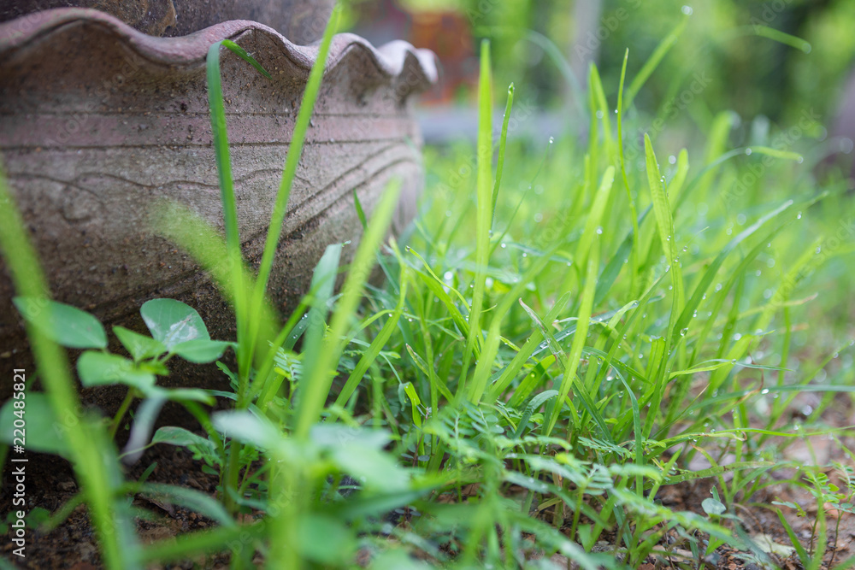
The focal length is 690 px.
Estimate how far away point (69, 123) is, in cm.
25.9
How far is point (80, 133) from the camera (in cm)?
26.1
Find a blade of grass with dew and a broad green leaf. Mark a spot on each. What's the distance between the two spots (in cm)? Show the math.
Blade of grass with dew: at (480, 206), depth: about 29.4 cm
Broad green leaf: at (62, 323), depth: about 23.7 cm
Difference across the image: about 15.5 cm
Depth difference = 29.4 - 23.7 = 5.7 cm
Distance = sqrt(difference across the image^2 + depth difference^2) = sqrt(15.5^2 + 5.7^2) = 16.5 cm
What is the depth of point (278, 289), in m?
0.332
